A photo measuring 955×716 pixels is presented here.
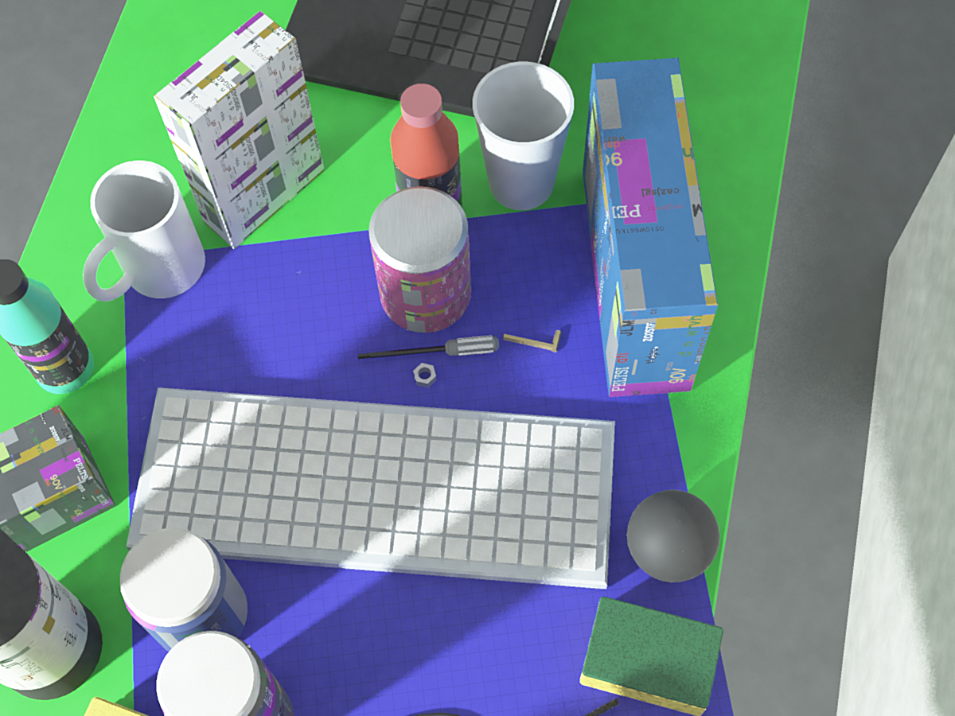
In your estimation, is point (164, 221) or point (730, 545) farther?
point (730, 545)

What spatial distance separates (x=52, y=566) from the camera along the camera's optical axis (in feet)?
3.367

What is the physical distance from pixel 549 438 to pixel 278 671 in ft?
0.867

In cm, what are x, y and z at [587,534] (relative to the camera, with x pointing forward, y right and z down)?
(101.2, 8.2, 13.0)

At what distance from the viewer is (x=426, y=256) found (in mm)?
1006

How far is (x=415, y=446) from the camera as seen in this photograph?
1043 millimetres

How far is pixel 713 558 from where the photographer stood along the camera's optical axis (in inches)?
38.59

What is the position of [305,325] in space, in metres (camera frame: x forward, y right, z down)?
(1.106, -0.139, -0.026)

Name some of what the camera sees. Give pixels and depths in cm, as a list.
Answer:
- box (243, 128): 103.0 cm
- can (421, 258): 100.5 cm

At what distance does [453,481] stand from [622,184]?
0.837 ft

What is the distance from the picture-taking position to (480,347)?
108.2cm

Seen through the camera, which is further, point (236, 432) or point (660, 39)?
point (660, 39)

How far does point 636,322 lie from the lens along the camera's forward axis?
95.6 cm

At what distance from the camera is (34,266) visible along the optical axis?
1134 mm

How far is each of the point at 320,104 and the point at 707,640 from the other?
1.863ft

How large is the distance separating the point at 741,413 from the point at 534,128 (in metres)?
0.290

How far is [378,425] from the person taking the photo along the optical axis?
1.051 metres

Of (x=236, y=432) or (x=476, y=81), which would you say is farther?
(x=476, y=81)
